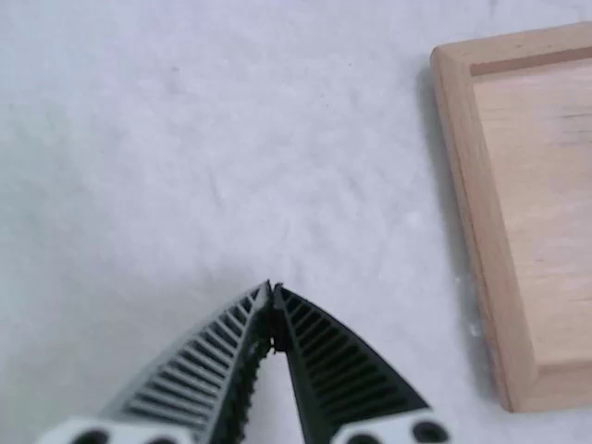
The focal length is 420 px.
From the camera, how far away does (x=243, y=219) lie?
0.142 meters

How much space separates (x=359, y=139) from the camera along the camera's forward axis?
0.144 metres

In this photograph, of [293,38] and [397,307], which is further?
[293,38]

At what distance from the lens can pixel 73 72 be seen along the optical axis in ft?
0.522

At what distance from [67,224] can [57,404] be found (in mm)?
60

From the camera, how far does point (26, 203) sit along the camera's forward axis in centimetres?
15.0

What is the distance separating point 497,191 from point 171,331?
116mm

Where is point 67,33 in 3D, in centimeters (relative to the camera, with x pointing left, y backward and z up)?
(8.9, -16.3, 7.4)

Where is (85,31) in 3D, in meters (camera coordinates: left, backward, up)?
(0.082, -0.163, 0.074)

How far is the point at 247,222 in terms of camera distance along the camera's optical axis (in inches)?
5.57

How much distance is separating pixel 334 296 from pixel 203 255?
4.6cm

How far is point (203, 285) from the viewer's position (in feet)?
0.455

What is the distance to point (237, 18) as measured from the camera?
0.517 ft

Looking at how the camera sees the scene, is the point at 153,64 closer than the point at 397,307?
No

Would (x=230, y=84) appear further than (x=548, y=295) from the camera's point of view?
Yes

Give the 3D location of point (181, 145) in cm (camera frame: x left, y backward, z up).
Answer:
(4.1, -14.9, 2.8)

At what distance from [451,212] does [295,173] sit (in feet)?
0.173

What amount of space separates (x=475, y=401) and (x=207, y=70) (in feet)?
0.466

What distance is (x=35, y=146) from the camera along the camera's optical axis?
0.507 ft

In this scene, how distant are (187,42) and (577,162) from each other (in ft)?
0.466

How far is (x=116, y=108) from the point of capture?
0.154 meters
